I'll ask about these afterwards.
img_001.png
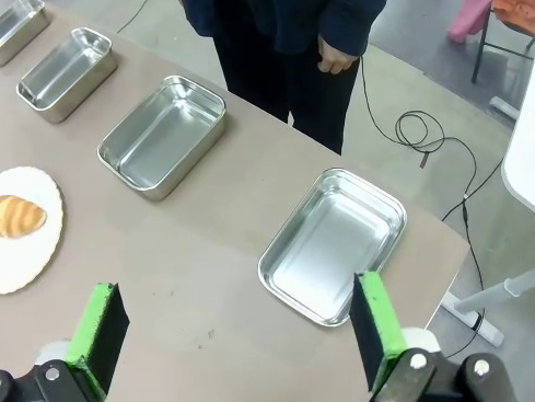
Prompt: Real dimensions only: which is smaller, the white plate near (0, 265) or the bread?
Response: bread

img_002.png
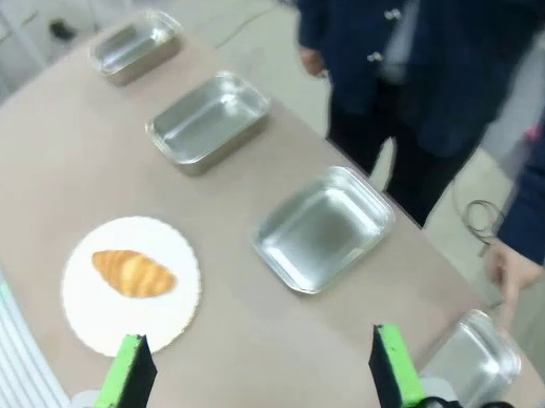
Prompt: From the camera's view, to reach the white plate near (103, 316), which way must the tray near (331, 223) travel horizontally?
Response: left

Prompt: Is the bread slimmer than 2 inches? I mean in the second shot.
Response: no

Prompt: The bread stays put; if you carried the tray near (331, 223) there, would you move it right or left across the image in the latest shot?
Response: left

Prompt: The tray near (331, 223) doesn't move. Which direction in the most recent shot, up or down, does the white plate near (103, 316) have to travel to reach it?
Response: up

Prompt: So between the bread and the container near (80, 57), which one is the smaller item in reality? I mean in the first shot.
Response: bread

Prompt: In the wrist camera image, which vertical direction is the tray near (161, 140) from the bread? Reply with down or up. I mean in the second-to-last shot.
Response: up

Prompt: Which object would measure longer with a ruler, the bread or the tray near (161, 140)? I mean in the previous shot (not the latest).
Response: tray

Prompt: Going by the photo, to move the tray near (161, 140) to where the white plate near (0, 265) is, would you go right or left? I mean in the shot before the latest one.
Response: left

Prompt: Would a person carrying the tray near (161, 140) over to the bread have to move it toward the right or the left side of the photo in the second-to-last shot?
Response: left

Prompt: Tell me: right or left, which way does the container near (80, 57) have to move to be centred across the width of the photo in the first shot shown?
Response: right

